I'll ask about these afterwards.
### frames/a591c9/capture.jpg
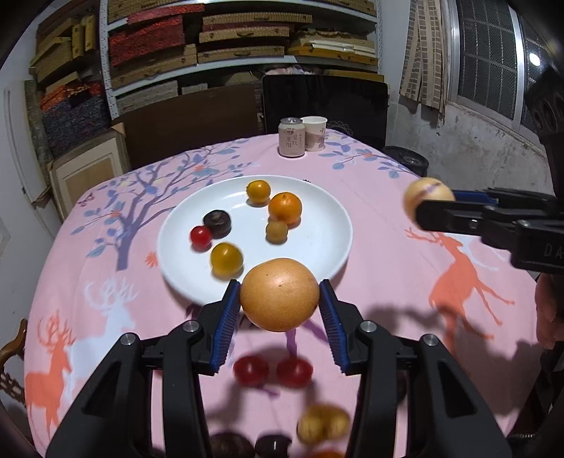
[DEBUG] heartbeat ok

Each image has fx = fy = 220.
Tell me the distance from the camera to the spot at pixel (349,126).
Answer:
1.354 m
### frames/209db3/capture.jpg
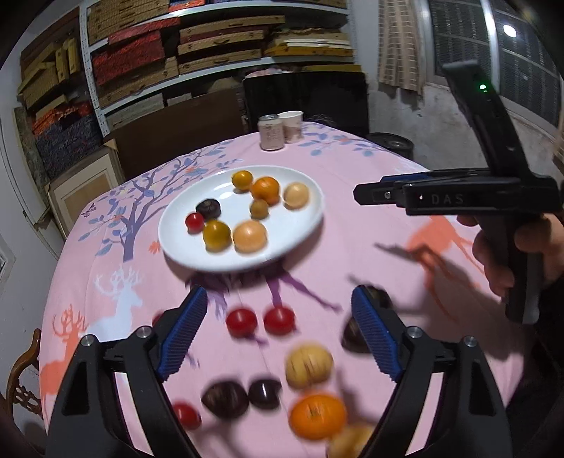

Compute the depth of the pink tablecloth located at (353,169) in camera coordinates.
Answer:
0.423 m
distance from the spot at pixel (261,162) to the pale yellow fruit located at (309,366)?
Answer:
0.454 m
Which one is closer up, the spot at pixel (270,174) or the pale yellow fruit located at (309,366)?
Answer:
the pale yellow fruit located at (309,366)
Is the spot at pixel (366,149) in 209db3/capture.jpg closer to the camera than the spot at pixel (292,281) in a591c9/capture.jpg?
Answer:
no
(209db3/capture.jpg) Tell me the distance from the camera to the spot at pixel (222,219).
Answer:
0.341 m
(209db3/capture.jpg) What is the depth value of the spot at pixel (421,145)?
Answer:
1.250 m
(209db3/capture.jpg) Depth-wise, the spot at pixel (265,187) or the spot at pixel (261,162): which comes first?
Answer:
the spot at pixel (265,187)
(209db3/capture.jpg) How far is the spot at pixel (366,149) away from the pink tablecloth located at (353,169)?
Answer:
0.115 m
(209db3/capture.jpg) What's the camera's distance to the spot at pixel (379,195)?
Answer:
0.160 m
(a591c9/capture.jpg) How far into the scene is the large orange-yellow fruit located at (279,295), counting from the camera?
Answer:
0.104 m
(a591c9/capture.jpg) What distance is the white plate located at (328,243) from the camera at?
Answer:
0.277 m
